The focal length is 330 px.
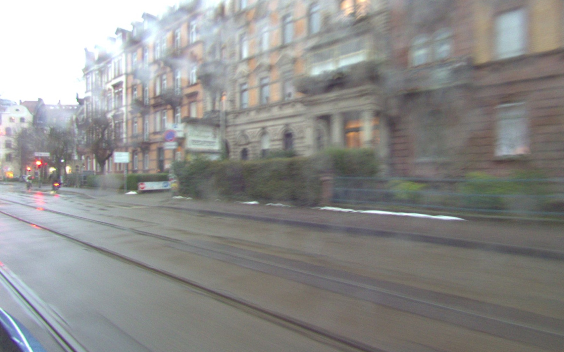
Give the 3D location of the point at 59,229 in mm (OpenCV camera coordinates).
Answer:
(-6253, 1465, 9312)

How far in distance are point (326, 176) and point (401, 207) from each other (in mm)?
2908

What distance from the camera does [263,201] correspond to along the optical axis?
14.8 meters

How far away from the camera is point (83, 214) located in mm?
13015

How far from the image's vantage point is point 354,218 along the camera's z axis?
1058 cm

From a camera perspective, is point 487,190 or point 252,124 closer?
point 487,190

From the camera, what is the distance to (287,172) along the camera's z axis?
13.7 meters

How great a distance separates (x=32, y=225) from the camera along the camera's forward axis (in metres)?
10.3

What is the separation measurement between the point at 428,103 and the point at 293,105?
8.50 meters

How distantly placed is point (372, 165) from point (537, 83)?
7086 mm

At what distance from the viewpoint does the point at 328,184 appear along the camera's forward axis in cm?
1249

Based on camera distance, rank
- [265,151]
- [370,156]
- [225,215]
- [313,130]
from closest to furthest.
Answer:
[225,215] → [370,156] → [313,130] → [265,151]

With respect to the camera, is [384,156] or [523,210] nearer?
[523,210]

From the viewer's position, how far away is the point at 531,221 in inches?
332

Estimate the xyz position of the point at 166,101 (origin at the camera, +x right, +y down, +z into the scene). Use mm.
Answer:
(-10749, -6765, 30509)

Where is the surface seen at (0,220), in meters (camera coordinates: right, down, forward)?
(-9.96, 1.52, 11.72)

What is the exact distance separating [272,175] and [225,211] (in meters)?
2.51

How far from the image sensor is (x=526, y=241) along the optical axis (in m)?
6.94

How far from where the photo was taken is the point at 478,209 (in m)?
10.3

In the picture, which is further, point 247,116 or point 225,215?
point 247,116

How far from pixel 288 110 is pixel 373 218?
505 inches

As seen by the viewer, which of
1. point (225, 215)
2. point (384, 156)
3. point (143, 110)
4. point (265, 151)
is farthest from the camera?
point (143, 110)

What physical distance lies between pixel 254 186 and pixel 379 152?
683 centimetres
